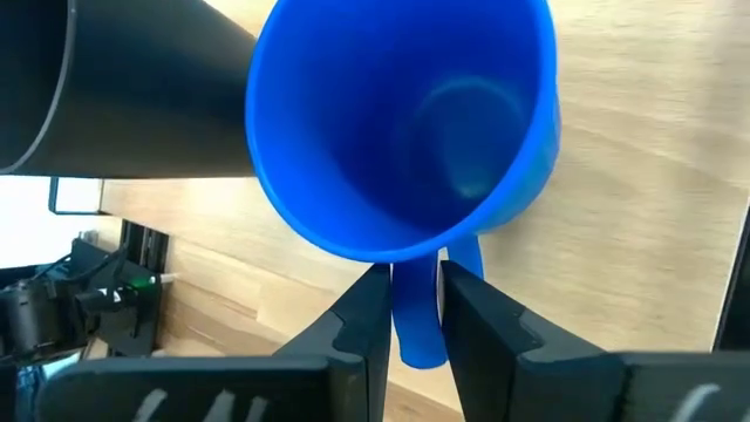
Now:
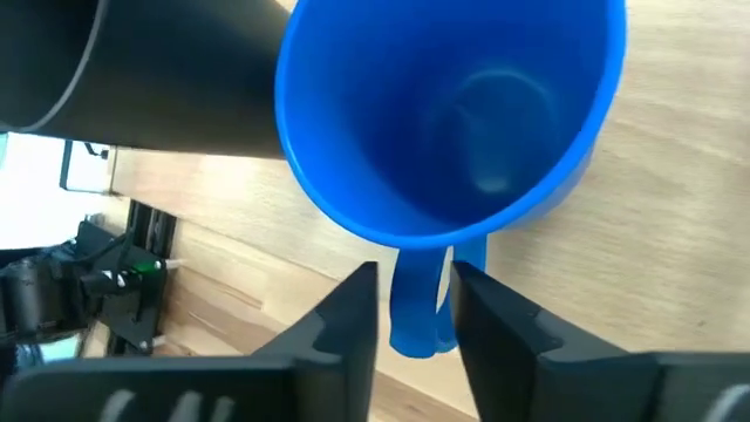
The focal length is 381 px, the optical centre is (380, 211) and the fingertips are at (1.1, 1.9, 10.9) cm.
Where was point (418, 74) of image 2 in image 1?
[383, 91]
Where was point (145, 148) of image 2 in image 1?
[127, 177]
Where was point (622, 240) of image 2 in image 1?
[584, 241]
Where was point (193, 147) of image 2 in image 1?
[173, 171]
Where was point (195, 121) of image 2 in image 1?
[171, 147]
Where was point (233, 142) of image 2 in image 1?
[211, 164]
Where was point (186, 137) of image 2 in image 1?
[166, 162]
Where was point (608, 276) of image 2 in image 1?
[572, 275]
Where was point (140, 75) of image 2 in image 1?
[115, 110]
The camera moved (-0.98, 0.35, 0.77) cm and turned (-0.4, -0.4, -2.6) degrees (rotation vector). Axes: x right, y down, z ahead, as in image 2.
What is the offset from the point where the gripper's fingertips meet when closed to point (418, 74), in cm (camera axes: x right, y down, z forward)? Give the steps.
Same point in image 1: (383, 91)
Lens distortion: small
Corrected for the turn = (383, 91) rotated by (0.4, 0.4, 2.6) degrees = (391, 88)
Disparity in x = 391 − 418 = -27 px
Pixels from centre = 391 − 380 = 11 px
Depth = (focal length × move right − pixels from centre × move ahead) / disparity = (381 × (-0.98) − 11 × 0.77) / (-27) = (-373.38 − 8.47) / (-27) = -381.85 / (-27) = 14.1 cm
Right of the camera = (x − centre x) × depth / focal length = (418 − 380) × 14.1 / 381 = 1.4 cm
Down from the camera = (y − centre y) × depth / focal length = (74 − 211) × 14.1 / 381 = -5.1 cm
Offset = (right, down, depth) − fingertips = (1.4, -5.1, 14.1) − (1.1, 1.9, 10.9) = (0.3, -7.0, 3.2) cm
Between the fingers? no
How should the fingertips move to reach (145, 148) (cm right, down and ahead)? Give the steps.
Same point in image 1: (127, 177)
Lens distortion: small, but the parallax is too slight for a reliable depth
Depth ≈ 12.5 cm
Right of the camera = (x − centre x) × depth / focal length = (145 − 380) × 12.5 / 381 = -7.7 cm
Down from the camera = (y − centre y) × depth / focal length = (148 − 211) × 12.5 / 381 = -2.1 cm
Offset = (right, down, depth) − fingertips = (-7.7, -2.1, 12.5) − (1.1, 1.9, 10.9) = (-8.8, -4.0, 1.6) cm
Between the fingers? no
